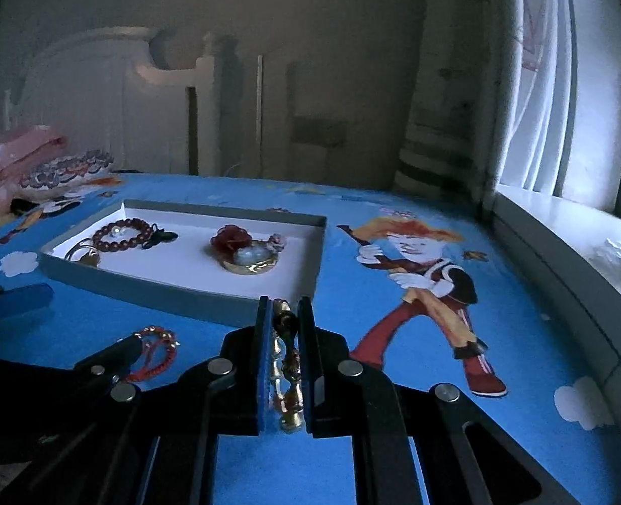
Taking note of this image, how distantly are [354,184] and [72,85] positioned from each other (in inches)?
52.76

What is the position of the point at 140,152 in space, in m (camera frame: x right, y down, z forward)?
(-0.686, -0.400, 1.079)

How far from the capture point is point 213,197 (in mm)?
511

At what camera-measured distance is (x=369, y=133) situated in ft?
3.213

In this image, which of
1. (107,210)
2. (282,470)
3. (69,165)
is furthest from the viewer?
(69,165)

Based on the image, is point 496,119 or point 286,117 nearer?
point 496,119

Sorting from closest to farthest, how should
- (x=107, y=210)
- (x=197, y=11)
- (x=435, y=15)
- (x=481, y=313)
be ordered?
1. (x=481, y=313)
2. (x=107, y=210)
3. (x=435, y=15)
4. (x=197, y=11)

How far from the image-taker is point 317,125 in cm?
99.4

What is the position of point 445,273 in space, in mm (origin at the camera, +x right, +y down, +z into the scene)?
(158, 26, 338)

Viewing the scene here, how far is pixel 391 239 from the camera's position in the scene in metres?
0.406

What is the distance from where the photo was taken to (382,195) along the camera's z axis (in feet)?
1.926

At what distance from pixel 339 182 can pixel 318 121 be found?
22.5 cm

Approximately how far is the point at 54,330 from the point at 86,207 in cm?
33.4

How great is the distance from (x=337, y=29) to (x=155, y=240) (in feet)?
3.022

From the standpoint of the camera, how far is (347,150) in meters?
1.016

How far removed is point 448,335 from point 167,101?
3.828ft

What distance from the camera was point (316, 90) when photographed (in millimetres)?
942

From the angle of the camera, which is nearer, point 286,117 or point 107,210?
point 107,210

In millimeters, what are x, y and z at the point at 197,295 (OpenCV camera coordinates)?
(-86, 34, 226)

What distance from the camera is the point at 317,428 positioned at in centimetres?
6.7

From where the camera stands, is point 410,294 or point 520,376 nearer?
point 520,376

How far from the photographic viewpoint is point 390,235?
417mm

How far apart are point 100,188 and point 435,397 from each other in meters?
0.658
